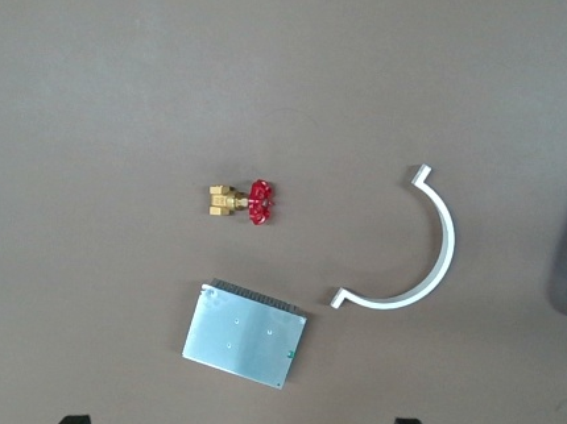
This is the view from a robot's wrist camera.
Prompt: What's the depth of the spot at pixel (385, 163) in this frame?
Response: The spot at pixel (385, 163) sits about 24.1 in away.

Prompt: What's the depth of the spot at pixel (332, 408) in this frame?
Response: The spot at pixel (332, 408) sits about 25.6 in away.

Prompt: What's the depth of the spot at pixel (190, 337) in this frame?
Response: The spot at pixel (190, 337) sits about 24.1 in away.

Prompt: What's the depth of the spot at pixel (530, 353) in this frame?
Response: The spot at pixel (530, 353) sits about 24.7 in away.

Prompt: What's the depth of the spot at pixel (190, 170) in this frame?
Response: The spot at pixel (190, 170) sits about 24.7 in away.

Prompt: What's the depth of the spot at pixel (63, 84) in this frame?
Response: The spot at pixel (63, 84) sits about 24.5 in away.

